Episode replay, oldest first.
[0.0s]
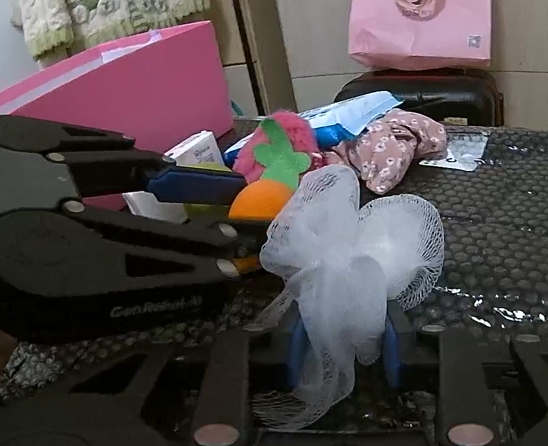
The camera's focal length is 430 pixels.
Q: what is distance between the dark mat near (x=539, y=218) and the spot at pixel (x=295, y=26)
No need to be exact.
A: 103 centimetres
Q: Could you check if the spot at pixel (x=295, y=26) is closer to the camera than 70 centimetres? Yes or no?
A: No
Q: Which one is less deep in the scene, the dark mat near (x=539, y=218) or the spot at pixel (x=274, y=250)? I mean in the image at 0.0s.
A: The spot at pixel (x=274, y=250)
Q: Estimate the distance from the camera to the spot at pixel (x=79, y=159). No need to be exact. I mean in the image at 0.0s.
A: 17 centimetres
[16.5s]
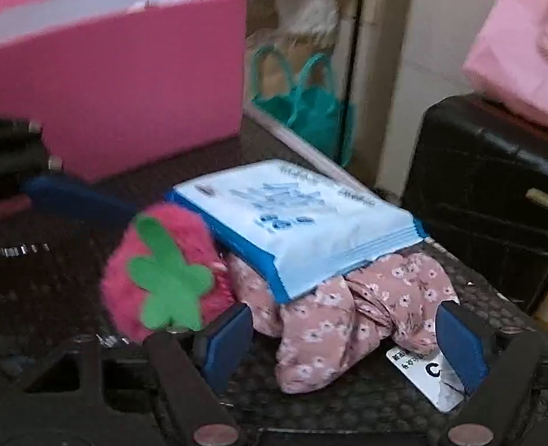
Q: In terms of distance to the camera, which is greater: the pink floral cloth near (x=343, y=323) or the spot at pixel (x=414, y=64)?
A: The spot at pixel (x=414, y=64)
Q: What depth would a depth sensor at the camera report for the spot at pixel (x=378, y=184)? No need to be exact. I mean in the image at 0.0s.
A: 26 centimetres
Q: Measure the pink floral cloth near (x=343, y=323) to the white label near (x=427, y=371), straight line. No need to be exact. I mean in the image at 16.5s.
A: 5 centimetres
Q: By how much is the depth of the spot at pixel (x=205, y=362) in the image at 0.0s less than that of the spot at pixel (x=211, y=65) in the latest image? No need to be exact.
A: 19 centimetres
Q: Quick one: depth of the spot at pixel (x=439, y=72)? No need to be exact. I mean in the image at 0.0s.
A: 87 centimetres
